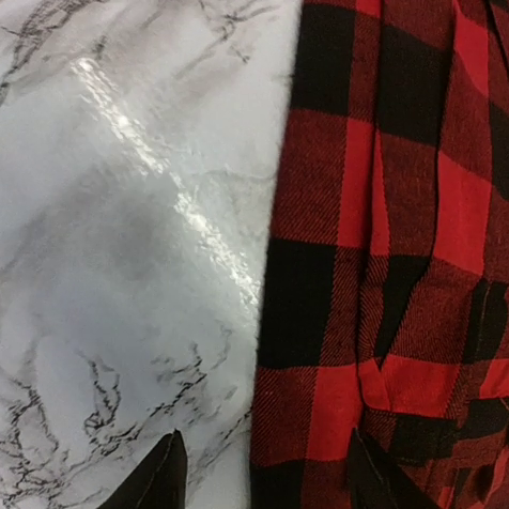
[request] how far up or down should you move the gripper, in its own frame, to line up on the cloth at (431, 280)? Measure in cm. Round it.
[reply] 3 up
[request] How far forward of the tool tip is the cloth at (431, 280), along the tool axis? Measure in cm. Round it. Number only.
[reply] 4
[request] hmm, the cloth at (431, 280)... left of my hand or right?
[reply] right
